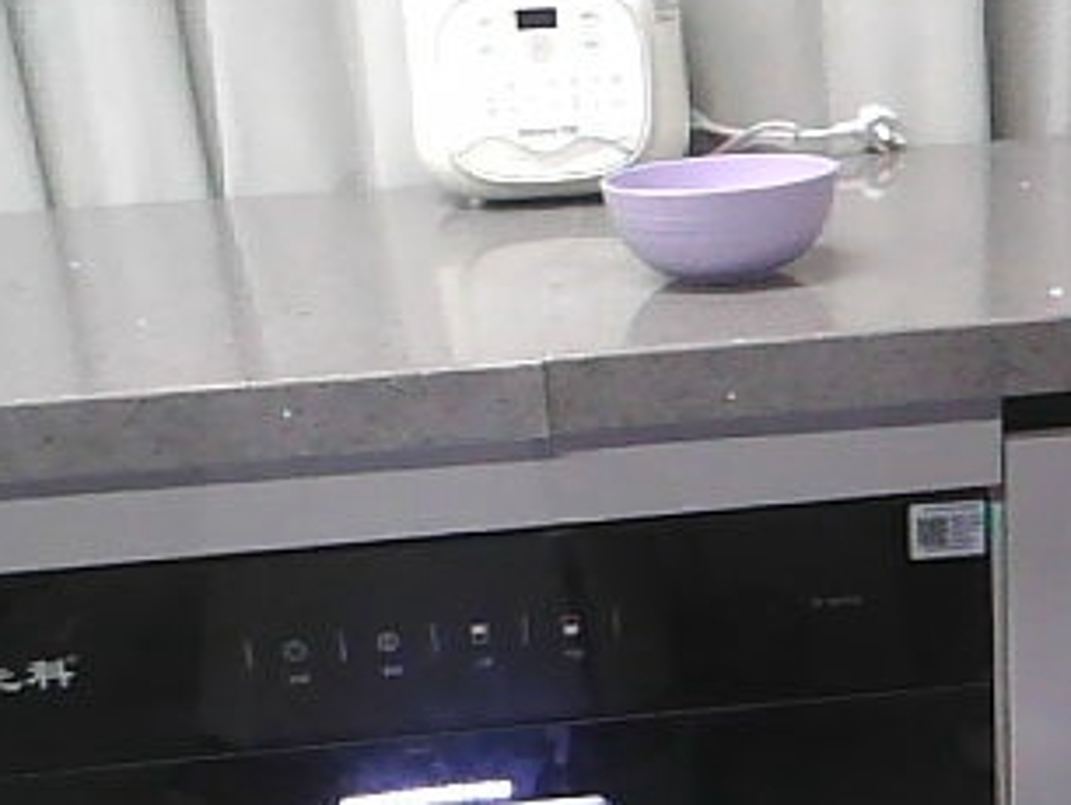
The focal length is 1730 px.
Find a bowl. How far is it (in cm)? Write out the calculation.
Position in the image: (740, 218)
Opposite edges: (612, 225), (829, 212)
Span in the image = √((829 − 612)² + (225 − 212)²) = 217 px
Actual span ≈ 11.9 cm
Depth = focal length × actual span / span in the image = 1730 × 11.9 / 217 = 94.9 cm
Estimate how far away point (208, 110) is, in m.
1.432
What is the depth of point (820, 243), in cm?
106.8
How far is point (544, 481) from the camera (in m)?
0.872
